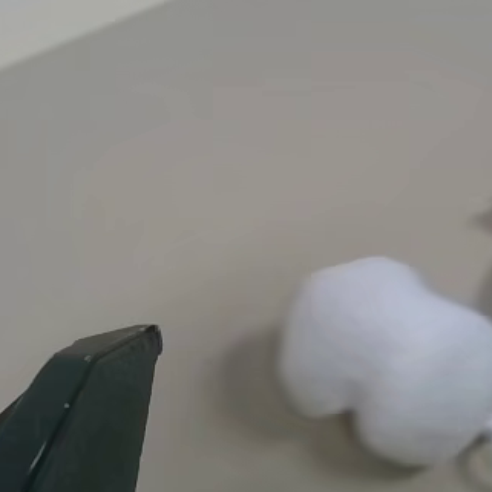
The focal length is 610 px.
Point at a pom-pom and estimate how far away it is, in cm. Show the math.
Pixel: (397, 359)
Opposite edges: (357, 428), (432, 289)
Span in pixels = √((432 - 357)² + (428 - 289)²) = 158 px
True span ≈ 4.7 cm
Distance from the camera = focal length · true span / span in pixels = 610 · 4.7 / 158 = 18.1 cm
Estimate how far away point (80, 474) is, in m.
0.069
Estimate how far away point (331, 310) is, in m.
0.180
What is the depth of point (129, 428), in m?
0.087
